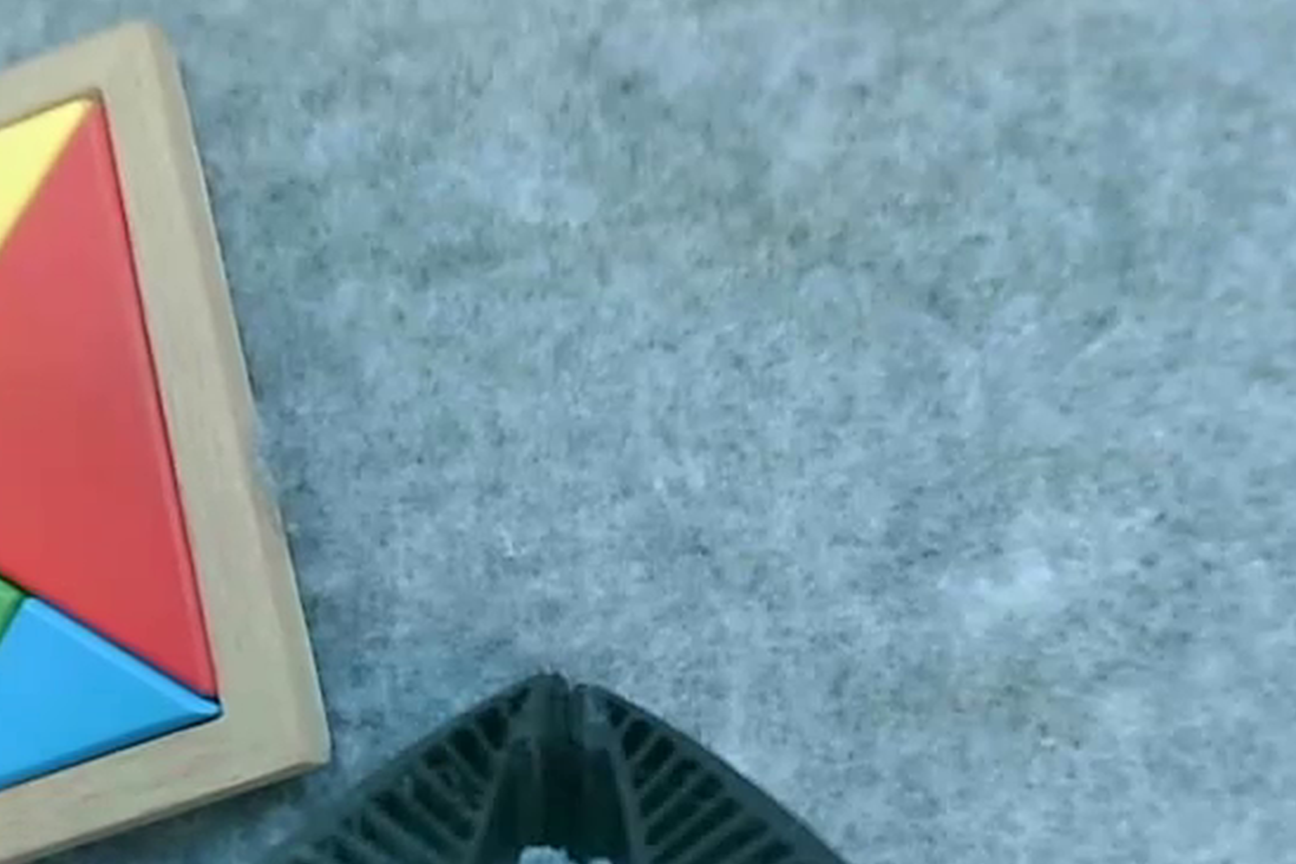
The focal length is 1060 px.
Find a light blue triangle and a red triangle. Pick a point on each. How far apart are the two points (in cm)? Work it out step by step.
Light blue triangle: at (57, 699), depth ≈ 14.6 cm
Red triangle: at (27, 452), depth ≈ 15.5 cm
Difference across the image ≈ 3.6 cm
Depth difference = 15.5 − 14.6 = 0.9 cm
Total distance = √(difference across the image² + depth difference²) = √(3.6² + 0.9²) = 3.7 cm
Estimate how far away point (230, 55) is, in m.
0.18
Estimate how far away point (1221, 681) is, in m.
0.13
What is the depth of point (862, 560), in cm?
14.4
